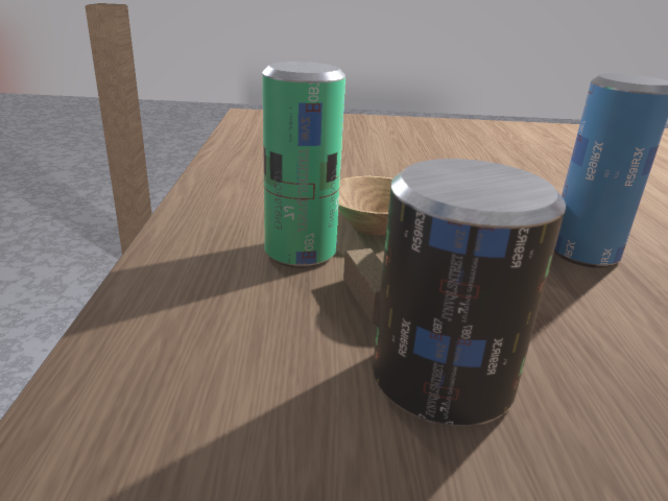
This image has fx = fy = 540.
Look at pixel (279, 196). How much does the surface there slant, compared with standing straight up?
0°

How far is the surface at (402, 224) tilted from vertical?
0°

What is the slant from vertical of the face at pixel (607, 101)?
0°

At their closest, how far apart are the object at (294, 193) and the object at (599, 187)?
17.1 centimeters

